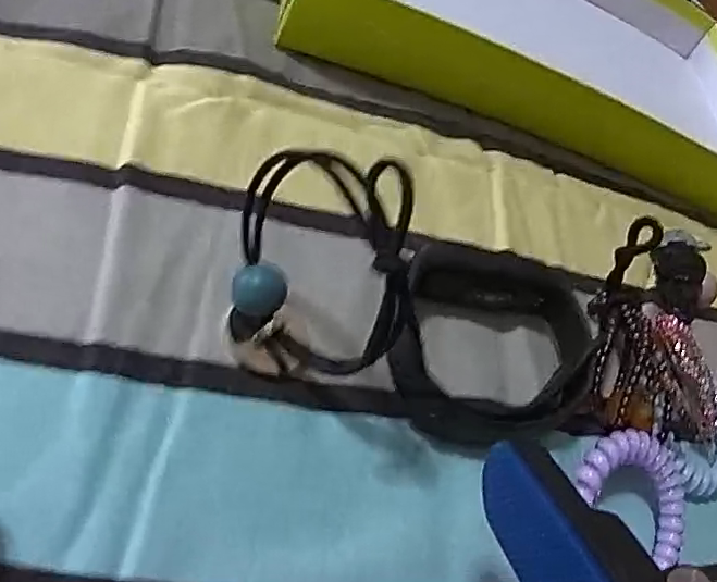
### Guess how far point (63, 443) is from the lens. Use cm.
12.9 cm

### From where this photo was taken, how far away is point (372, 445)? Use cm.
16.2 cm

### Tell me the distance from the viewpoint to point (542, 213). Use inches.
9.2 in

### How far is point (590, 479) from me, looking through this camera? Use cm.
16.7 cm

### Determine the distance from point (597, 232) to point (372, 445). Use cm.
13.4 cm

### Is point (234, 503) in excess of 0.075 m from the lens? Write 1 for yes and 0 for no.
1

